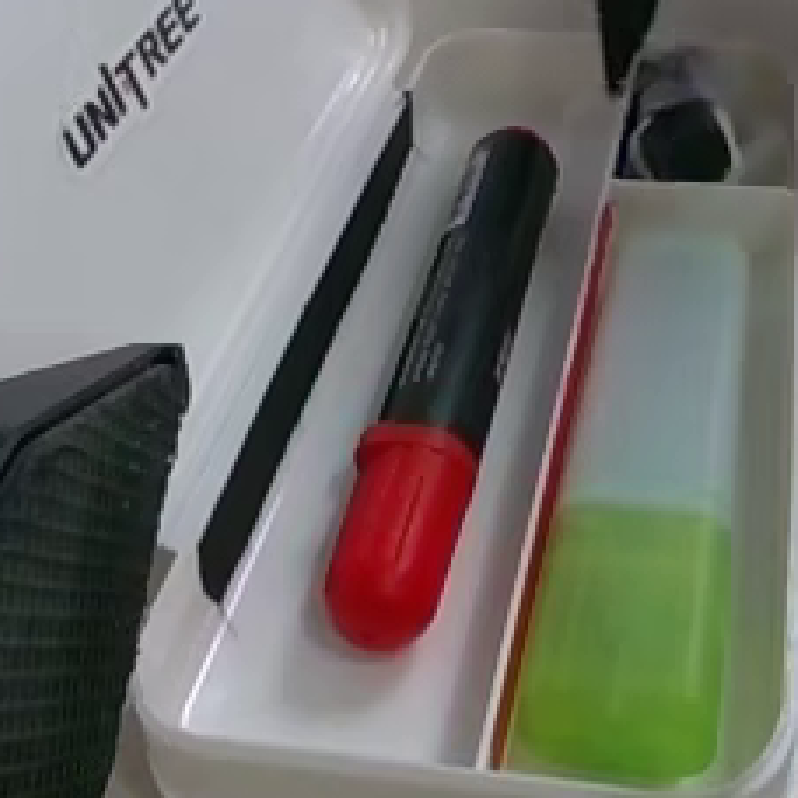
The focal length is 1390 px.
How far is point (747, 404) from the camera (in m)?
0.223
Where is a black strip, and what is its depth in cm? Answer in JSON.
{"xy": [257, 467], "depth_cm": 20.8}
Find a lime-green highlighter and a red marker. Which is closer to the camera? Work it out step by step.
Lime-green highlighter: at (621, 684), depth ≈ 17.1 cm
Red marker: at (418, 449), depth ≈ 20.5 cm
Depths: 17.1 < 20.5
Closer to the camera: lime-green highlighter
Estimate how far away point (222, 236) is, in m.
0.222
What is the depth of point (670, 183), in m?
0.266
